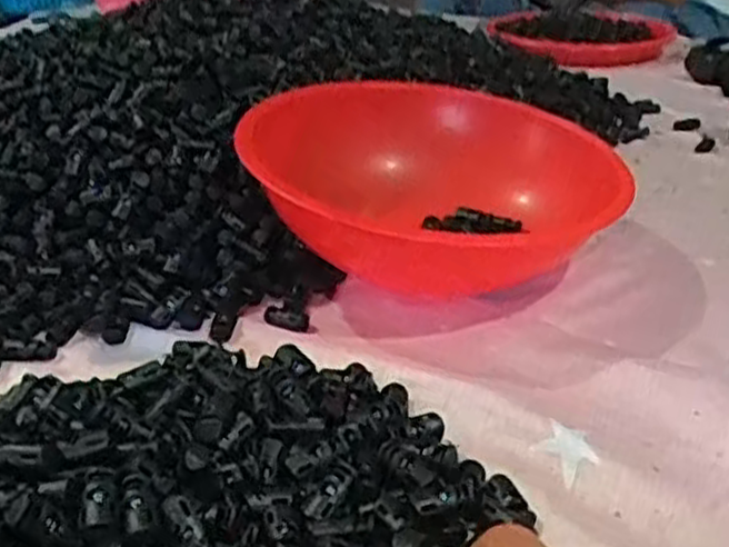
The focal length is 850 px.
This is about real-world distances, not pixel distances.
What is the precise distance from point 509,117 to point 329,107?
0.425ft

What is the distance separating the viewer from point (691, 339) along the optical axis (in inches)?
18.75

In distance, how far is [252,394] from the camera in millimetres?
385

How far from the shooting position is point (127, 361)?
47.0 cm

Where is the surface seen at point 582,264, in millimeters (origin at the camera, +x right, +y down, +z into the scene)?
(147, -6, 563)

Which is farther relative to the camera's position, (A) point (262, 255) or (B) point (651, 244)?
(B) point (651, 244)

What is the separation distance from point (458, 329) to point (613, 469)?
14.1cm

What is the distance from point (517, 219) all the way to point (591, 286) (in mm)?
75

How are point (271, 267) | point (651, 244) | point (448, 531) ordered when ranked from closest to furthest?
point (448, 531), point (271, 267), point (651, 244)

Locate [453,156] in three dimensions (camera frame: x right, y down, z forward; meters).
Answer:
(0.063, -0.082, 0.593)

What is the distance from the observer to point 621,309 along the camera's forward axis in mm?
512

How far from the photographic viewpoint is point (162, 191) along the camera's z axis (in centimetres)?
55.6

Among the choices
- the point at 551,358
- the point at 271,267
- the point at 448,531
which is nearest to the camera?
the point at 448,531

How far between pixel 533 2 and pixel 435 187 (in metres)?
0.866

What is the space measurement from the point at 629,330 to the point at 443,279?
0.376 ft

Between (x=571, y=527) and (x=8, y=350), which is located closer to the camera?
(x=571, y=527)

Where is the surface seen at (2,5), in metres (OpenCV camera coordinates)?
(-0.538, -0.399, 1.289)

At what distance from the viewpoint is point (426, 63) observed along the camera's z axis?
708 mm

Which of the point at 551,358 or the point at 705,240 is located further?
the point at 705,240

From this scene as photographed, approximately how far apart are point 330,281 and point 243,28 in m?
0.261

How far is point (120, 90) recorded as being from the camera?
60.4cm

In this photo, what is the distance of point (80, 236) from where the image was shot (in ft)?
1.756

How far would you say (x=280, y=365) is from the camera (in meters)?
0.400
